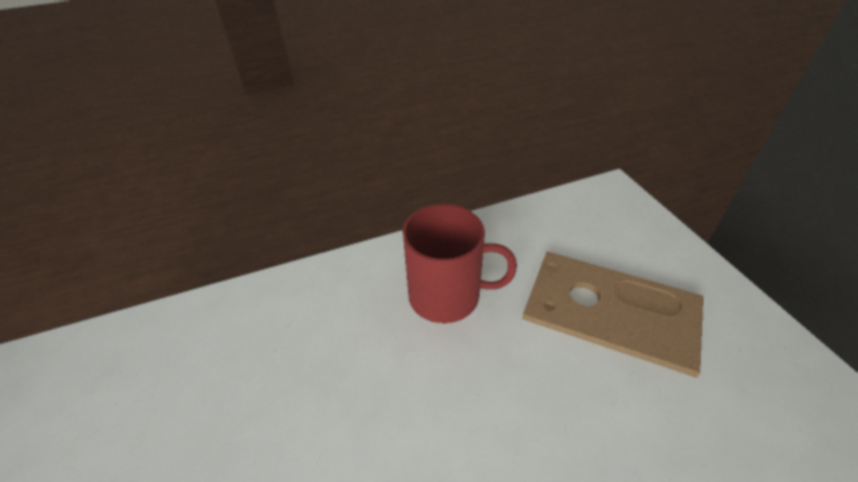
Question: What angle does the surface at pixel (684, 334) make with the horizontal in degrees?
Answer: 0

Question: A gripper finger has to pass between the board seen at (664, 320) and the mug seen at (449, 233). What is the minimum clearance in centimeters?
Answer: 3.2

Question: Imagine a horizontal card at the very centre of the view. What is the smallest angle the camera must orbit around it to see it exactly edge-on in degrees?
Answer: 45

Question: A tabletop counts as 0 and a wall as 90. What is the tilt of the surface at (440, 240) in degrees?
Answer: 90

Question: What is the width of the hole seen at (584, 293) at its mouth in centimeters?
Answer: 3.4

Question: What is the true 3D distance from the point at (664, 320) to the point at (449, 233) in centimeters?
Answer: 24.9

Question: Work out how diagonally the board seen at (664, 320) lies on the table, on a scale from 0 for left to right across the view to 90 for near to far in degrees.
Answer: 24

